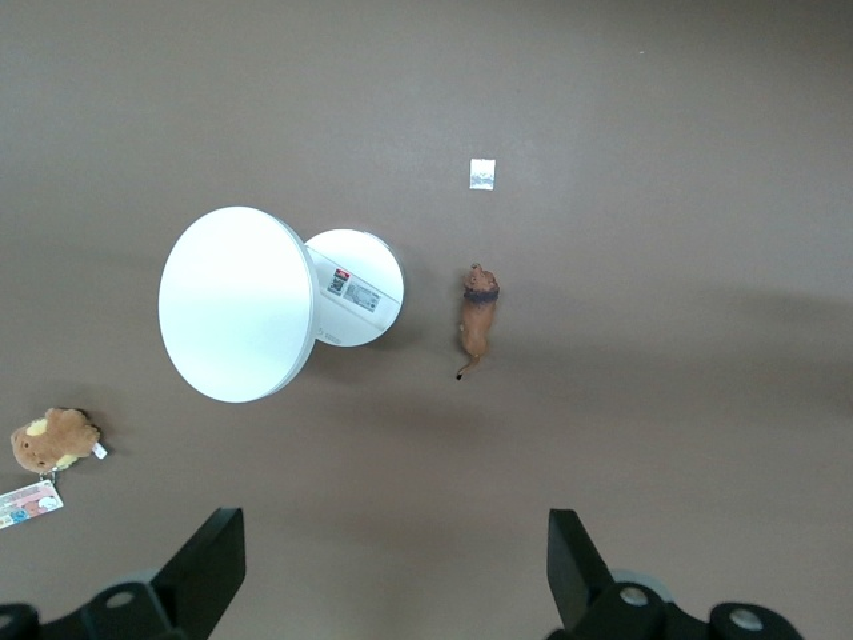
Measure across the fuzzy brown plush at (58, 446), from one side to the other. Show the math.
True size ≈ 5.6 cm
Edge pixels: (41, 419), (69, 464)
Size in pixels = √((69 − 41)² + (464 − 419)²) = 53 px
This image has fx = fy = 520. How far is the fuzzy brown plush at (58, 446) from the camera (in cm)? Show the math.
Depth = focal length × true size / size in pixels = 520 × 5.6 / 53 = 54.9 cm
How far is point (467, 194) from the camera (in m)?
0.527
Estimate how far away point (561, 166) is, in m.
0.521
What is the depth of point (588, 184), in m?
0.524
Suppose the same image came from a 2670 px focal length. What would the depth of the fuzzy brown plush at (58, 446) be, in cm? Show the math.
Depth = focal length × true size / size in pixels = 2670 × 5.6 / 53 = 282.1 cm
